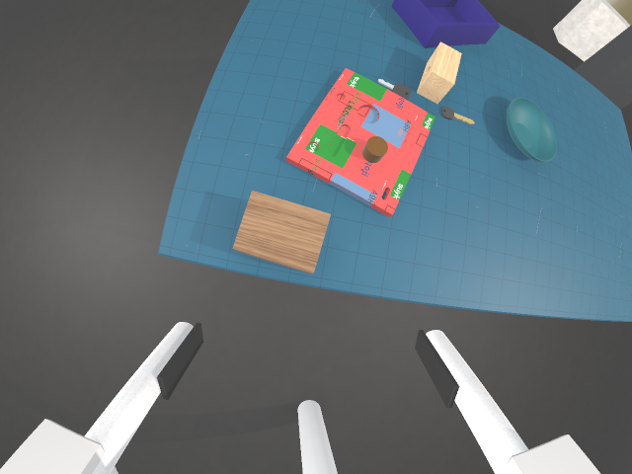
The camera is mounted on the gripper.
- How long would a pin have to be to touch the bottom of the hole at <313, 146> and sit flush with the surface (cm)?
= 0.4
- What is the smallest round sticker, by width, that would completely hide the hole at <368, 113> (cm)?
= 2.6
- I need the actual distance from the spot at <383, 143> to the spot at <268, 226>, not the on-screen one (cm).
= 14.9
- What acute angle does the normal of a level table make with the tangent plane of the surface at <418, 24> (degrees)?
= 0
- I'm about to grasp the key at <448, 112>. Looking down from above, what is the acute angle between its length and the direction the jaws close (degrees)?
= 10
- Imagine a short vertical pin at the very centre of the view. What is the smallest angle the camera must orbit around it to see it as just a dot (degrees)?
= 9
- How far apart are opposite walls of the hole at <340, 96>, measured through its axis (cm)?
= 1.1
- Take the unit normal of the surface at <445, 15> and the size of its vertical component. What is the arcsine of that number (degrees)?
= 90
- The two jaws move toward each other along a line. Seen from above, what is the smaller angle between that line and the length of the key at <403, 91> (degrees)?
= 25
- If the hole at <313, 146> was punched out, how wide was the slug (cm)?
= 1.3
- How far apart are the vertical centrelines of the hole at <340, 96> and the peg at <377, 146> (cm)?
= 8.0
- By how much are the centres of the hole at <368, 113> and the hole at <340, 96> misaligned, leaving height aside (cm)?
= 3.9
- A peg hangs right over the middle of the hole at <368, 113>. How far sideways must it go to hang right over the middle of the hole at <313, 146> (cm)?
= 8.0
